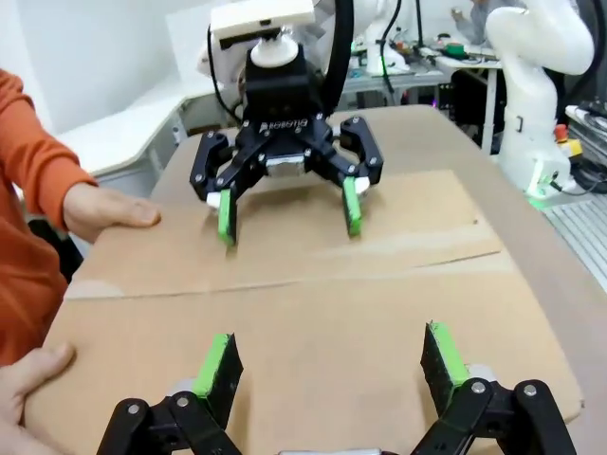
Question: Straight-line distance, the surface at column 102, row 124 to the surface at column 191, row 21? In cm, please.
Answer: 83.4 cm

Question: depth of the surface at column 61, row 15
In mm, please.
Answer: 1219 mm

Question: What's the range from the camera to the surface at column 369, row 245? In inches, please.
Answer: 9.7 in

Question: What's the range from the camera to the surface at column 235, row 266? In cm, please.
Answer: 24.6 cm

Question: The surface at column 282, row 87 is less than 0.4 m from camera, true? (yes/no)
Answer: yes

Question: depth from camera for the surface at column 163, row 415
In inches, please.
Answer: 3.7 in

